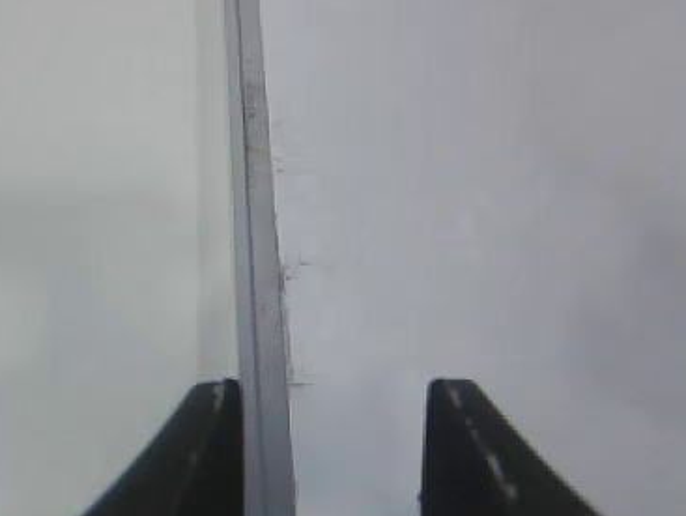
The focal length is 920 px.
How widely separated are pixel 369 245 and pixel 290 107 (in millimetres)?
87

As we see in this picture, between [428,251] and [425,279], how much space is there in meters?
0.014

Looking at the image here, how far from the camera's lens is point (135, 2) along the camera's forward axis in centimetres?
47.1

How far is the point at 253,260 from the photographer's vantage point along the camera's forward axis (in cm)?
37.6

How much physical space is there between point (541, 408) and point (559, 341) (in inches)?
1.18

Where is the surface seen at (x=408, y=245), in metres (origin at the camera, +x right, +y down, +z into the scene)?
(0.027, -0.005, 0.381)

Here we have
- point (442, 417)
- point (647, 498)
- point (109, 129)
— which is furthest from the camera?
point (109, 129)

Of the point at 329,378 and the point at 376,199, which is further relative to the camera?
the point at 376,199

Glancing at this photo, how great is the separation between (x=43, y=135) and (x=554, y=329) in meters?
0.241

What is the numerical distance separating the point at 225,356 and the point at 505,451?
0.263 m

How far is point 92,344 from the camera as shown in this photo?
1.166 feet

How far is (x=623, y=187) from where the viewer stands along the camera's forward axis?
40.1 cm

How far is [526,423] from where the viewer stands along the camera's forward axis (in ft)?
1.107

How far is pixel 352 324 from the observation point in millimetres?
359

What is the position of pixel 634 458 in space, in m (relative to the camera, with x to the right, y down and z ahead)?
(0.102, 0.070, 0.331)

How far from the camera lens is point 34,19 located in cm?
46.3

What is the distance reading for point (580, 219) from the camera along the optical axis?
0.391m

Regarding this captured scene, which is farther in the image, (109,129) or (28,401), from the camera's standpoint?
(109,129)

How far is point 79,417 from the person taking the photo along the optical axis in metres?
0.338

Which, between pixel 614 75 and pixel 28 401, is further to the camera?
pixel 614 75

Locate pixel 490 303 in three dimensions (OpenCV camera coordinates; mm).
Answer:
(58, 18, 366)

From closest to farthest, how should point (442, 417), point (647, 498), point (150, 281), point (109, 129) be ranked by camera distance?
1. point (442, 417)
2. point (647, 498)
3. point (150, 281)
4. point (109, 129)

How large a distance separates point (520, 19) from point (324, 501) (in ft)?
0.874
